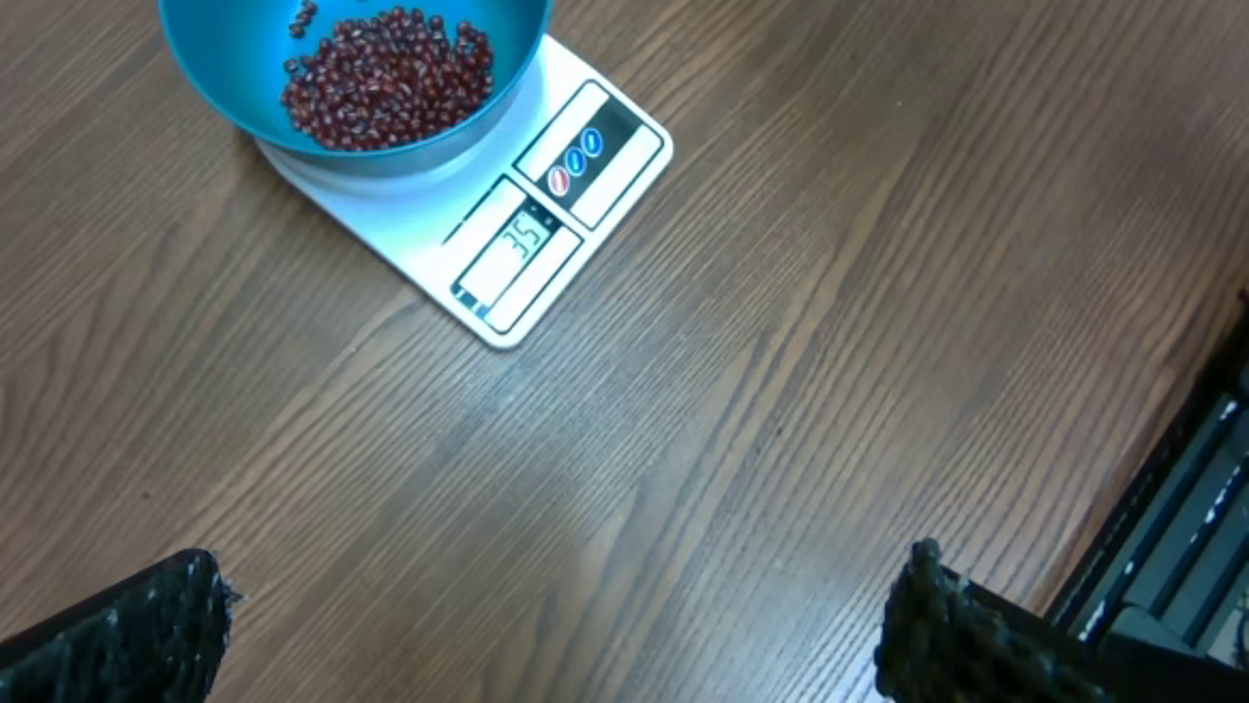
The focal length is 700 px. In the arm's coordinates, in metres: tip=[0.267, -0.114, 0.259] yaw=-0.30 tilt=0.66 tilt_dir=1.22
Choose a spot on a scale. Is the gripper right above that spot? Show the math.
Scale: at (489, 226)
Spot straight below the gripper: (544, 515)
Offset right in the image ≈ -0.031 m
Offset up in the image ≈ 0.146 m
Image right, in the arm's axes = (cos(yaw), sin(yaw)) = (cos(-0.30), sin(-0.30)) = (0.955, -0.296)
Image up, in the arm's axes = (-sin(yaw), cos(yaw)) = (0.296, 0.955)
Move = offset right × image right + offset up × image up = -0.031 × (0.955, -0.296) + 0.146 × (0.296, 0.955) = (0.014, 0.149) m
Target = tip + move = (0.267, -0.114) + (0.014, 0.149) = (0.281, 0.035) m
Distance to move = √(0.014² + 0.149²) = 0.150 m
Lined up (within 0.02 m)? 0.150 ≥ 0.02, so no
